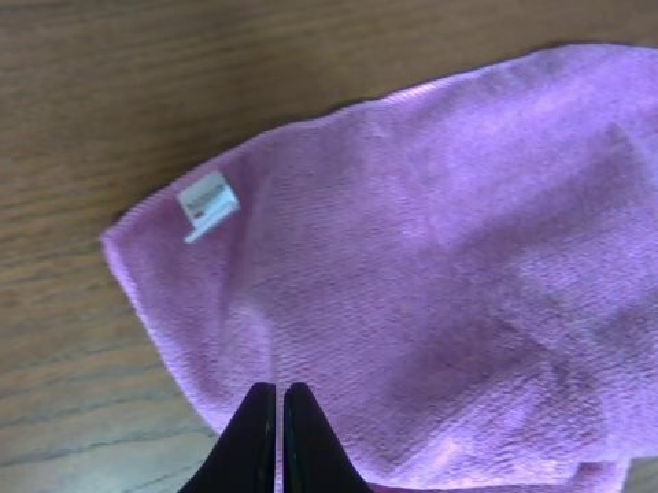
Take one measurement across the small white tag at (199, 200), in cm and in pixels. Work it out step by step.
Actual size ≈ 1.8 cm
Endpoints: (189, 186), (216, 224)
Apparent size = √((216 − 189)² + (224 − 186)²) = 47 px
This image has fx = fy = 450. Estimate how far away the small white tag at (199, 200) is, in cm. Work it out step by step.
Depth = focal length × actual size / apparent size = 450 × 1.8 / 47 = 17.2 cm
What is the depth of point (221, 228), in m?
0.174
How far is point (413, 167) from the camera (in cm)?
19.3
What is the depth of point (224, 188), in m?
0.175
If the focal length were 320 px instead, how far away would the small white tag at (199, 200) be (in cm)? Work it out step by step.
Depth = focal length × actual size / apparent size = 320 × 1.8 / 47 = 12.3 cm
